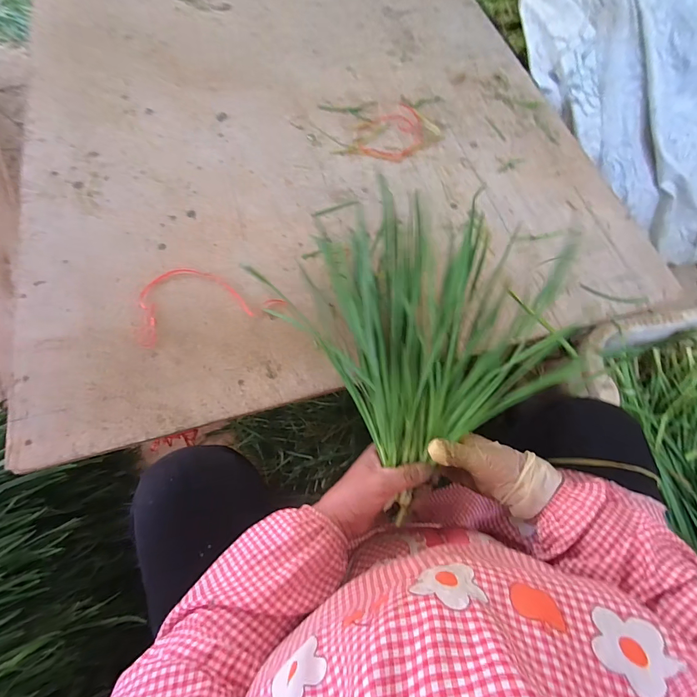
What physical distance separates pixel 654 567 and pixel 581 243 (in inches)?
17.37

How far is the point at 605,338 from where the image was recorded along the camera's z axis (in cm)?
52.0

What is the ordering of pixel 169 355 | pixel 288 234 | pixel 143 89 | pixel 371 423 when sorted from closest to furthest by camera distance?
1. pixel 371 423
2. pixel 169 355
3. pixel 288 234
4. pixel 143 89

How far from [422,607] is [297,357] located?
1.032 ft

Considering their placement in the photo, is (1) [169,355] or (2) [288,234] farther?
(2) [288,234]

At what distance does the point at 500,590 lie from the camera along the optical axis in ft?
0.755

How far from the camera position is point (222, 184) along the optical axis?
1.868ft

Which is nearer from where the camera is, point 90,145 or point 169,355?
point 169,355

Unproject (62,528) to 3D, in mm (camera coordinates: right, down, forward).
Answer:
(-422, 265, 533)

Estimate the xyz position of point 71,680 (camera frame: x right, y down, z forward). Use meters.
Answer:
(-0.341, 0.410, 0.446)

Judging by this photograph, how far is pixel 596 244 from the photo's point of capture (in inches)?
21.93

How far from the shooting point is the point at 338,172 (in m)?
0.595

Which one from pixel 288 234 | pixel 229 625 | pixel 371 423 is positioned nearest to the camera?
pixel 229 625

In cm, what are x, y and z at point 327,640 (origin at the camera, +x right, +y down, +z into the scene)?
(-1.3, 18.4, 22.7)

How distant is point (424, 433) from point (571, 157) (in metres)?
0.570

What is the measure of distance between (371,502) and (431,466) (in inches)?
2.74

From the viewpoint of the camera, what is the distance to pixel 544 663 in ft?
0.633

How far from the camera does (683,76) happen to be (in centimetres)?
75.1

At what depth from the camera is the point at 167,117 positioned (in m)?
0.614

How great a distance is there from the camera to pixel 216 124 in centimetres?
61.5

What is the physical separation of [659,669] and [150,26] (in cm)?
109.7

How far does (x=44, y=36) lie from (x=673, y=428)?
126.3 cm

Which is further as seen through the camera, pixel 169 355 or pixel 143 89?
pixel 143 89
